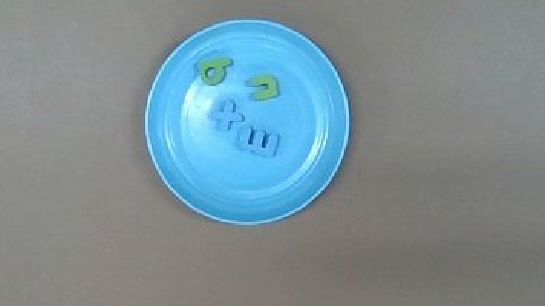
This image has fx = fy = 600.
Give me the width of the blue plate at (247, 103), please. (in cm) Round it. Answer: 20 cm
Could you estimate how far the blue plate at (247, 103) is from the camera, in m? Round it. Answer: 0.60 m
